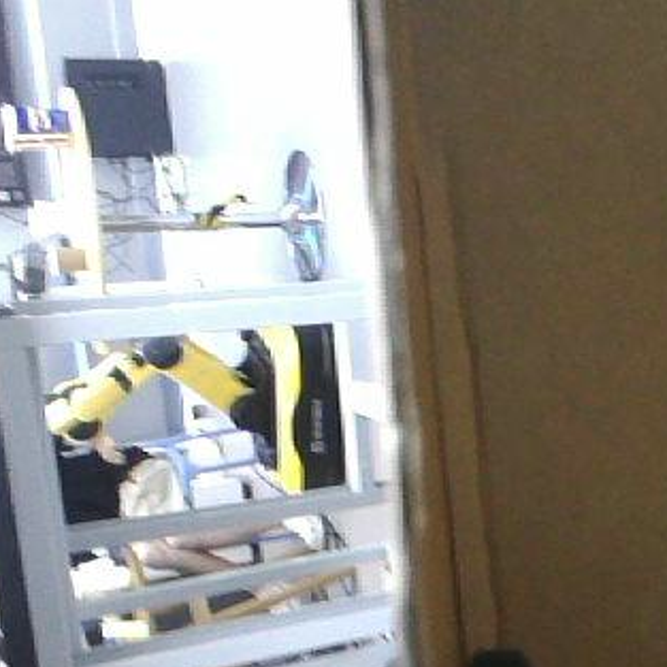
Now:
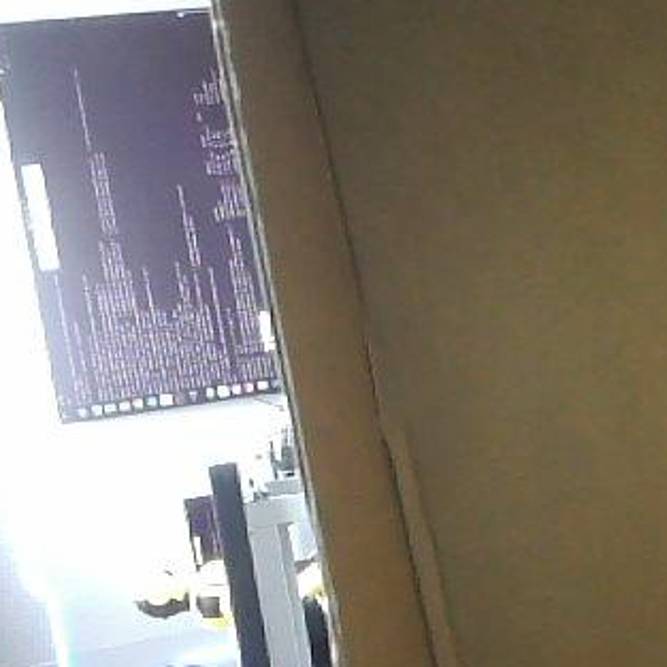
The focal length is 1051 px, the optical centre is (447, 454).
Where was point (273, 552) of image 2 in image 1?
[19, 379]
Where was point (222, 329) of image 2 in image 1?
out of view
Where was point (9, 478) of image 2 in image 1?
out of view
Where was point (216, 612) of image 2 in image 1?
out of view
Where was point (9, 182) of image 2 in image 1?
out of view
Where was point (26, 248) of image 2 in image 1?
out of view
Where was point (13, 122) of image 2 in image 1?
out of view
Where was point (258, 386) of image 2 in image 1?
out of view
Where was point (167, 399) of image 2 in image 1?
out of view
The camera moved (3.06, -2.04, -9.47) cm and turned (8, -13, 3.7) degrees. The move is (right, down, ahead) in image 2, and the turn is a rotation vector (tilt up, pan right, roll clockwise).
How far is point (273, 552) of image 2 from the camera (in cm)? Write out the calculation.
In image 1: (19, 379)
Lens distortion: small
With the camera's turn undone = (19, 379) rotated by (-8, 13, -3.7) degrees = (278, 545)
Parallax in y = 545 - 552 = -7 px, too small to triangulate
Depth by eye ≈ 180.7 cm
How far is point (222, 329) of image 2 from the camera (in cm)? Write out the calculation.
In image 1: out of view, so can't triangulate
Depth by eye ≈ 457.1 cm
